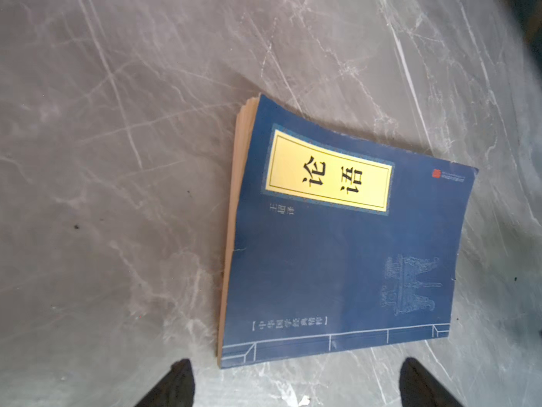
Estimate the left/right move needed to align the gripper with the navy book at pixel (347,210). 3.4 cm right
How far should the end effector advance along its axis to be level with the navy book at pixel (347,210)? Approx. 9.4 cm
